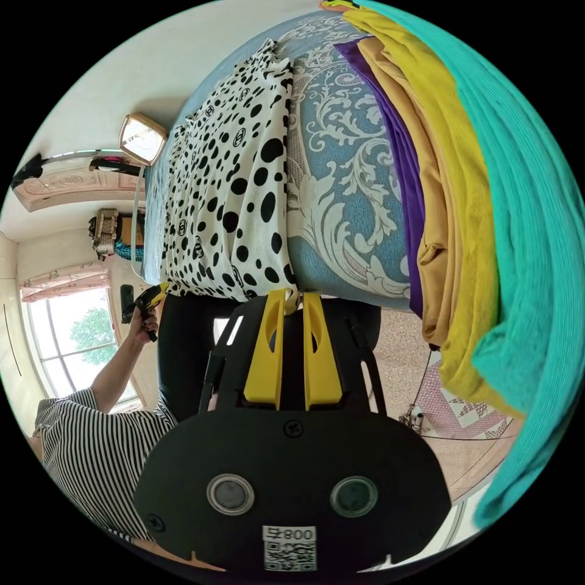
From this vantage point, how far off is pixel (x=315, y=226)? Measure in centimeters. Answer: It's roughly 12.8 cm from the lens.
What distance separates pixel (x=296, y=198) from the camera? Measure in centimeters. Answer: It's roughly 13.6 cm from the lens.
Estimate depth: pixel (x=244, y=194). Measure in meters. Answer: I'd estimate 0.169 m.
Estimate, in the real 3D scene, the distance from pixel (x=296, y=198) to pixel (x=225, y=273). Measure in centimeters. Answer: Best guess: 12.8 cm.
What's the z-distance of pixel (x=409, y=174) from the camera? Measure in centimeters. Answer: Depth: 7.4 cm.
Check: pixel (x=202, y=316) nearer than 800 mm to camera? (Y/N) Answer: Y
